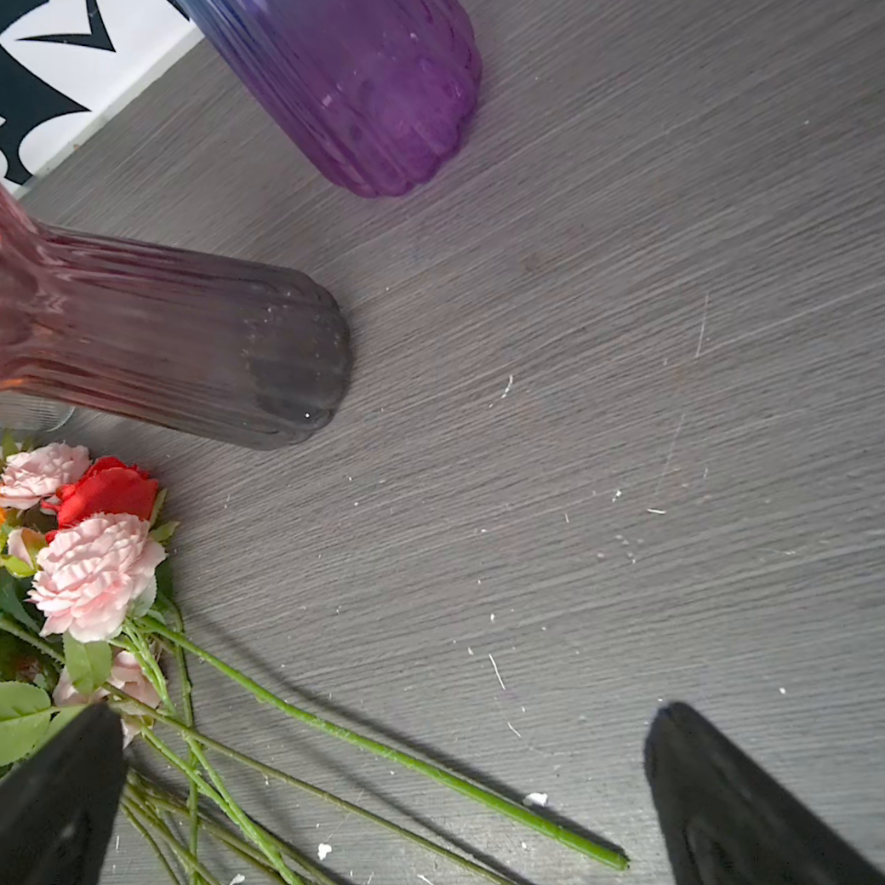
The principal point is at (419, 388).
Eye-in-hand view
If the gripper's fingertips are the origin and the axes are the camera's (x right, y down, z forward), what are the red rose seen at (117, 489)'s coordinates in centimeters?
-18.1, 0.2, 28.7
